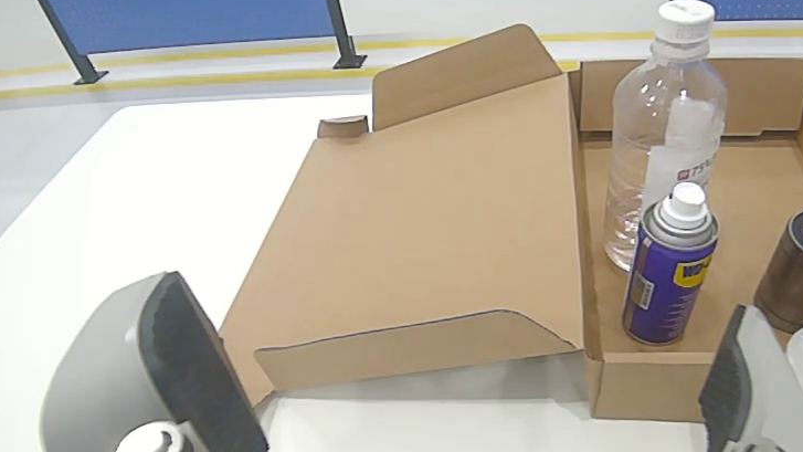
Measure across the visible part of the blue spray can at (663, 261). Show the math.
Real size ≈ 4.0 cm
Edge pixels: (634, 255), (705, 270)
Size in the image = √((705 − 634)² + (270 − 255)²) = 73 px
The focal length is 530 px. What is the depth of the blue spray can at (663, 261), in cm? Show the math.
Depth = focal length × real size ÷ size in the image = 530 × 4.0 ÷ 73 = 29.0 cm
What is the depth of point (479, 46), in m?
0.489
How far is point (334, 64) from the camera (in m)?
2.529
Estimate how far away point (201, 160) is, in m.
0.571
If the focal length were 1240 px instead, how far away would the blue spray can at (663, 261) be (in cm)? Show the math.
Depth = focal length × real size ÷ size in the image = 1240 × 4.0 ÷ 73 = 67.9 cm
